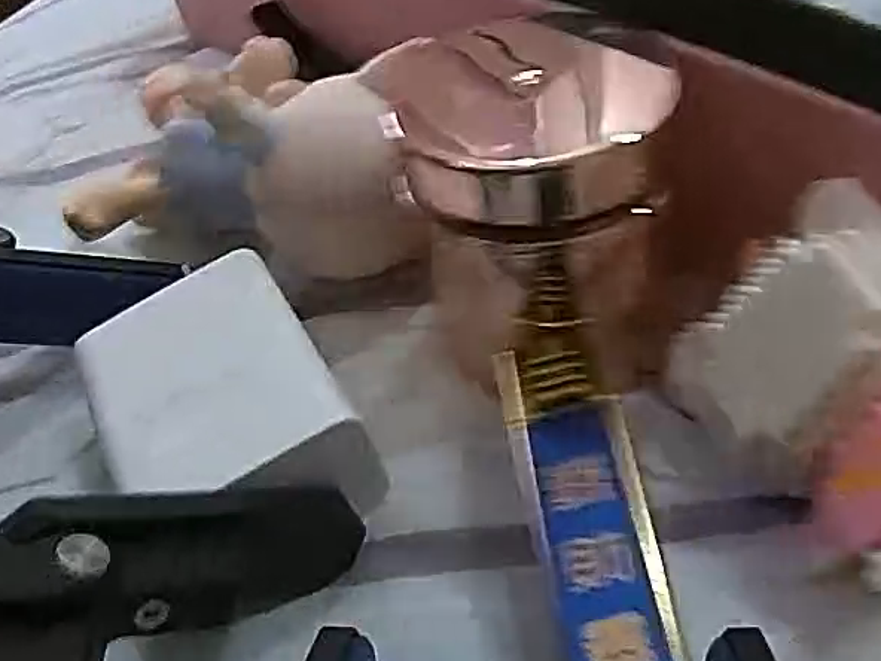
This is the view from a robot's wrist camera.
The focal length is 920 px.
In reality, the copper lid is 0.041 m wide.
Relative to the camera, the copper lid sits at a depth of 0.125 m.
